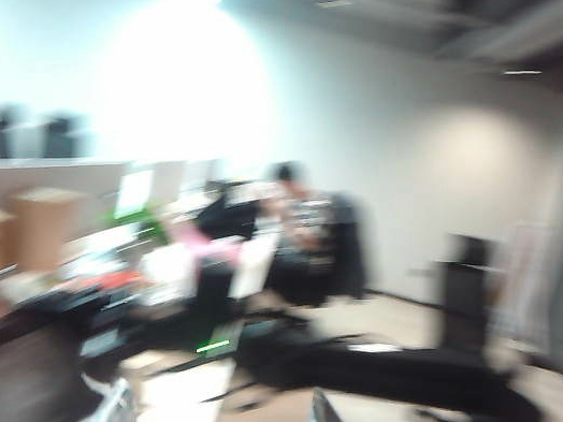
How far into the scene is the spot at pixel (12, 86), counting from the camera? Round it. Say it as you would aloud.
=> four hundred fifty-two centimetres
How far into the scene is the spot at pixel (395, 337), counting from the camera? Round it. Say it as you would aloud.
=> three hundred ninety-two centimetres
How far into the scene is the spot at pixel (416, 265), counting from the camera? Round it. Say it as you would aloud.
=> four hundred ninety-four centimetres
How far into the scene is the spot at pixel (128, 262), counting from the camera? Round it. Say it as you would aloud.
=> one hundred fifty-four centimetres
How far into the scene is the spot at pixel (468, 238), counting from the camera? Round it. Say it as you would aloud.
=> two hundred fifty-eight centimetres
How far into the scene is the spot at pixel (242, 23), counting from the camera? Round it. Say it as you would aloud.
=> four hundred seventy-one centimetres
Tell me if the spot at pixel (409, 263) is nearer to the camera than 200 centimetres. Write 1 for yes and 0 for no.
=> 0
